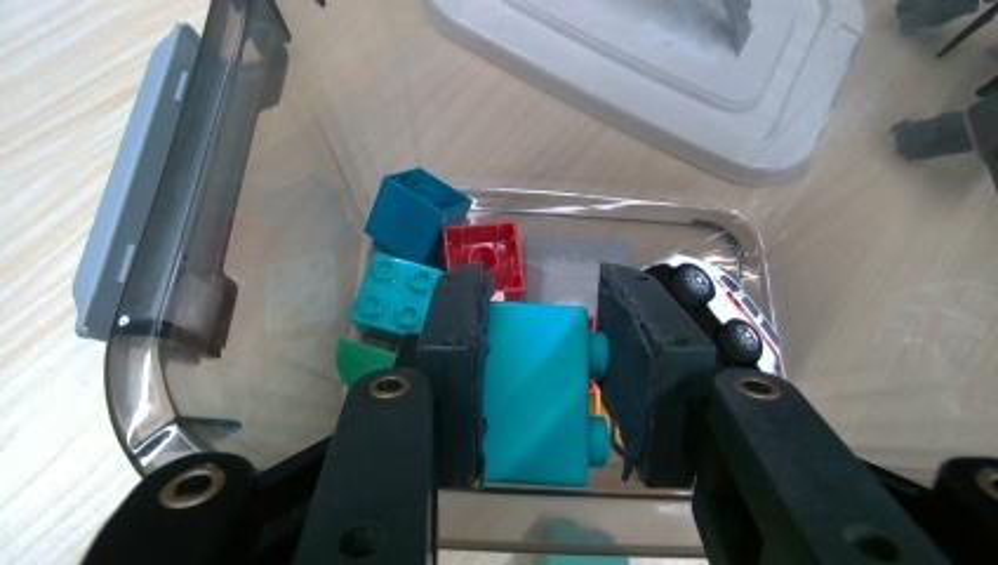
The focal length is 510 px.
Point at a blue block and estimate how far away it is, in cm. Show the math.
Pixel: (415, 213)
Edges: (376, 197), (440, 227)
Size in pixels = sqrt((440 - 376)^2 + (227 - 197)^2) = 71 px
Real size ≈ 3.1 cm
Depth = focal length * real size / size in pixels = 510 * 3.1 / 71 = 22.3 cm
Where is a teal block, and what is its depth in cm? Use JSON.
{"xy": [535, 389], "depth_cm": 9.3}
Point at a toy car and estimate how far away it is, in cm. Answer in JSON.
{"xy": [721, 311], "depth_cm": 19.8}
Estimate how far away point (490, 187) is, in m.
0.261
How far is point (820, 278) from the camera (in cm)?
25.8
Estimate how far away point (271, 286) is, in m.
0.145
